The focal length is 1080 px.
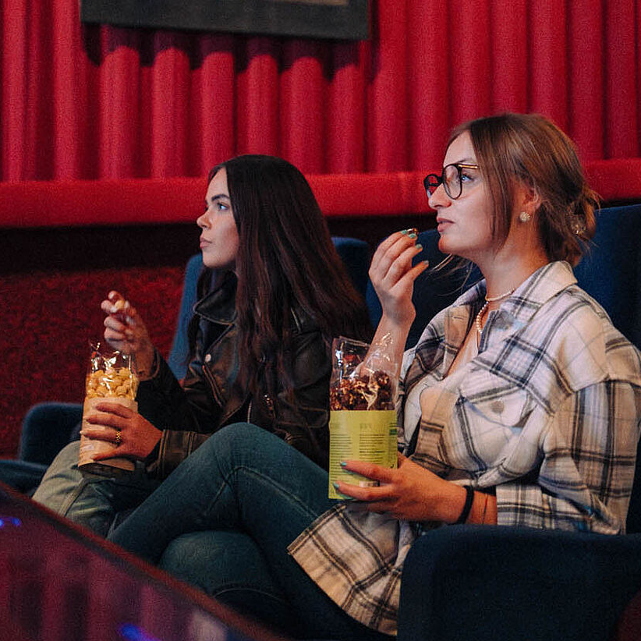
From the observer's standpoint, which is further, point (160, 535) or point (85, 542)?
point (160, 535)

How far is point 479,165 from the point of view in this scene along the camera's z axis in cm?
161

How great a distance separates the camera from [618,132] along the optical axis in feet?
12.5

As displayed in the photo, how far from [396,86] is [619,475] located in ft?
8.11

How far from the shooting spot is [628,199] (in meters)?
2.67

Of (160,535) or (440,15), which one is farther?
(440,15)

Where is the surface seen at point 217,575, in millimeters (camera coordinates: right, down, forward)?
(-133, 332, 1396)

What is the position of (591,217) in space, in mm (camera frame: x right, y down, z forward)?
(399, -151, 1588)

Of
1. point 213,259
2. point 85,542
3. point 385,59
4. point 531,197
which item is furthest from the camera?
point 385,59

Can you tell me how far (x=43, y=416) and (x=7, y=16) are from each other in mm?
1469

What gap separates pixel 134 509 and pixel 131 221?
3.73 feet

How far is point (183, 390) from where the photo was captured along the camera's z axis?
2008 mm

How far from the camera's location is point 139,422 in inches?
65.8

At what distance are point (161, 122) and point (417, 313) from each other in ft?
5.50

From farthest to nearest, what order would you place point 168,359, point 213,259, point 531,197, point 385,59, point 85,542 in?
point 385,59 > point 168,359 > point 213,259 > point 531,197 > point 85,542

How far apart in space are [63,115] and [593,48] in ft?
6.03

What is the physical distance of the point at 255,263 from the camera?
1.98m

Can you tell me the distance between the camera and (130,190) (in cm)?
270

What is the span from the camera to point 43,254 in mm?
2670

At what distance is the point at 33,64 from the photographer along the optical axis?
3.25m

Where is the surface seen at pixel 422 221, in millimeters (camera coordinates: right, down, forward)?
(248, -242, 2629)

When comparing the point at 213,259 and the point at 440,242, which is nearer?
the point at 440,242

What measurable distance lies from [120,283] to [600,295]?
4.72 ft
